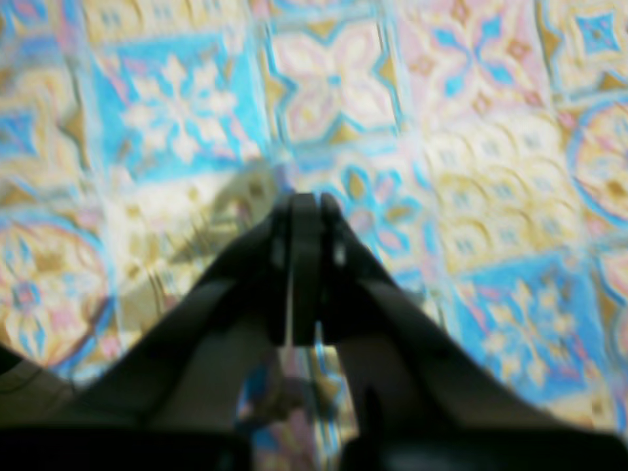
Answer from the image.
[INFO] depth at pixel (583, 86) (cm): 22
[INFO] pixel (43, 194) z-depth (cm): 19
[INFO] pixel (408, 123) camera depth (cm): 21
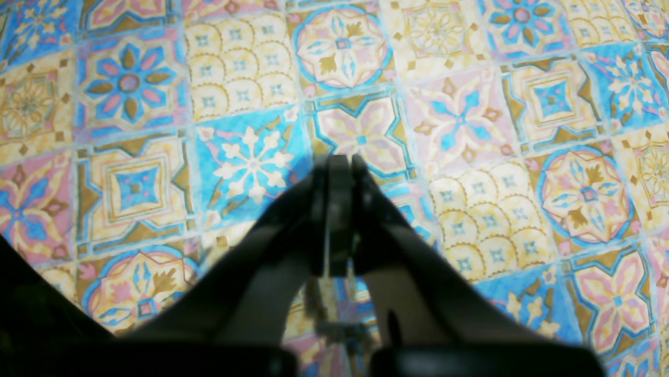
[INFO] depth at pixel (500, 76) (cm): 26
[INFO] pixel (100, 230) z-depth (cm): 22
[INFO] pixel (530, 272) camera depth (cm): 22
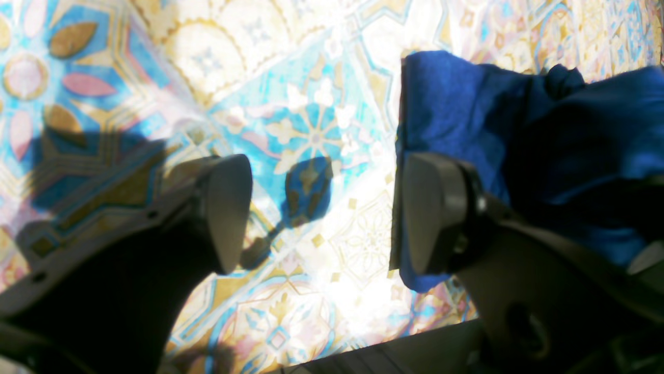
[INFO] depth at pixel (298, 58) (cm): 15
[INFO] pixel (310, 192) z-depth (cm): 17
[INFO] pixel (352, 139) camera depth (cm): 18
